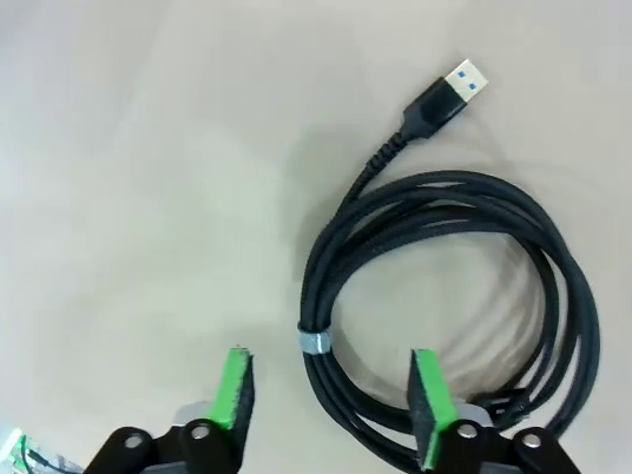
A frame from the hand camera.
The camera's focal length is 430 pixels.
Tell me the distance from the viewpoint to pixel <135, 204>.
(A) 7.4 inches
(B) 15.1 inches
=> (A) 7.4 inches
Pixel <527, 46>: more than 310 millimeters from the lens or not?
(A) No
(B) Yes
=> (A) No
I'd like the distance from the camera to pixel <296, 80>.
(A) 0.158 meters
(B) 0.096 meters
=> (A) 0.158 meters
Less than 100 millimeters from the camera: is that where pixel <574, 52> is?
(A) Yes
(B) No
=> (B) No
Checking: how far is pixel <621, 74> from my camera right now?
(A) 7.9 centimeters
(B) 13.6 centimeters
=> (B) 13.6 centimeters
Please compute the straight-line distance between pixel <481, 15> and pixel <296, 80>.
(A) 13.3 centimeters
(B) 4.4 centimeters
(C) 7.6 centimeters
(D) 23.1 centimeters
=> (C) 7.6 centimeters
